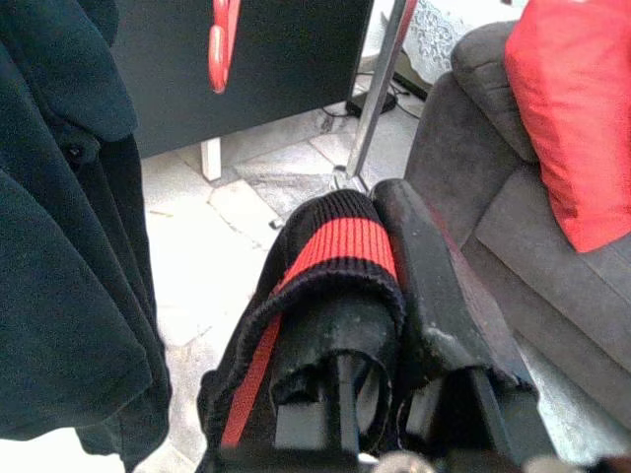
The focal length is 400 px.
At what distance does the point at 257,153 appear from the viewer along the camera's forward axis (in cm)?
116.3

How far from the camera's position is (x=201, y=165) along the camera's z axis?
1093mm

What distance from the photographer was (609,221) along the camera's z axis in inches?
22.41

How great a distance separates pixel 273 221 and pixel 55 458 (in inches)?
24.52

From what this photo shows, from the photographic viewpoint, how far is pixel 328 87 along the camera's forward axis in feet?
3.241

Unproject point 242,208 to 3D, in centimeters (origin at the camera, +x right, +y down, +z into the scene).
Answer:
(-18.9, -5.8, 102.4)

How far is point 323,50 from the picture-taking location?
89.5 centimetres

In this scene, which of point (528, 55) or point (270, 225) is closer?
point (528, 55)

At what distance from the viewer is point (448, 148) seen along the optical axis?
755mm

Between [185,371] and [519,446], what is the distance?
0.776 metres

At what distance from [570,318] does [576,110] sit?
1.213 ft

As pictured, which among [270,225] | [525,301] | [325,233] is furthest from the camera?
[270,225]

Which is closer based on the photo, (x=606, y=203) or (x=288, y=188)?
(x=606, y=203)

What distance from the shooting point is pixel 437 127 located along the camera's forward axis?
759 millimetres

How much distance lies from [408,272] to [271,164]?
1110 millimetres

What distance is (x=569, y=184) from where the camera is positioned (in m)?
0.579

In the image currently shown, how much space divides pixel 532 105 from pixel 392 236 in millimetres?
605

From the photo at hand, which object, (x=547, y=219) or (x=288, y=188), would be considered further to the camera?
(x=288, y=188)

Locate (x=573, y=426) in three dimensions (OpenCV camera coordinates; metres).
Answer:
(0.510, 0.388, 0.788)

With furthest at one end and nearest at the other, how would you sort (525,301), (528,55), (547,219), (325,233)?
(525,301), (547,219), (528,55), (325,233)

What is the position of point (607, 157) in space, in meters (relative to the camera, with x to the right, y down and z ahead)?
(0.394, -0.099, 0.536)

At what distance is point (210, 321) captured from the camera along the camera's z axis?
82.2cm

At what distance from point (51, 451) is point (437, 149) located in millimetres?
847
